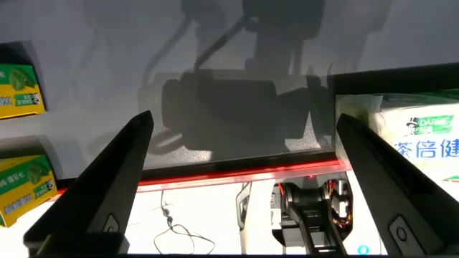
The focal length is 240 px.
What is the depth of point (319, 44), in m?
0.14
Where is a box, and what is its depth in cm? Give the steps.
Position in the image: (21, 99)
Opposite edges: (22, 65), (22, 115)
Size in the image = 115 − 65 = 50 px
True size ≈ 3.2 cm
Distance from the camera = focal length × true size / size in the image = 240 × 3.2 / 50 = 15.4 cm
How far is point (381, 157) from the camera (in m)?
0.09
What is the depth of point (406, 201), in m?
0.07
